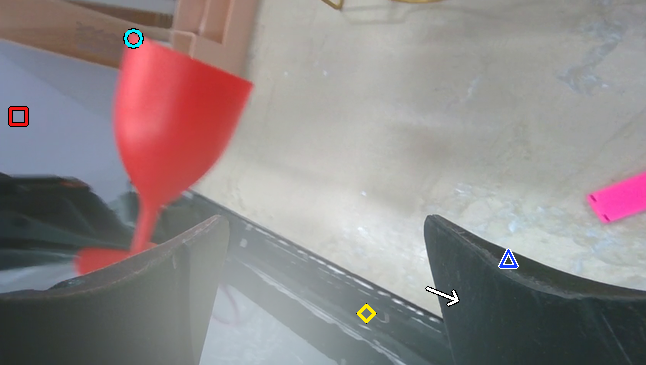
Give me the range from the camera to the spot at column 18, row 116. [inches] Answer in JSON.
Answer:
{"estimate_in": 23.9}
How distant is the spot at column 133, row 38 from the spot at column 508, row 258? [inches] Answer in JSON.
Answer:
{"estimate_in": 8.8}
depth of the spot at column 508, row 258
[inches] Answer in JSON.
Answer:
{"estimate_in": 3.6}
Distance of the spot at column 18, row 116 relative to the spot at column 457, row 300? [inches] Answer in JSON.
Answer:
{"estimate_in": 31.0}
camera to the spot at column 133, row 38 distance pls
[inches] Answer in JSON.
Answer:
{"estimate_in": 7.8}
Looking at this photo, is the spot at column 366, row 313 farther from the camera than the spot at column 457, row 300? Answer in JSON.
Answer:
{"estimate": true}
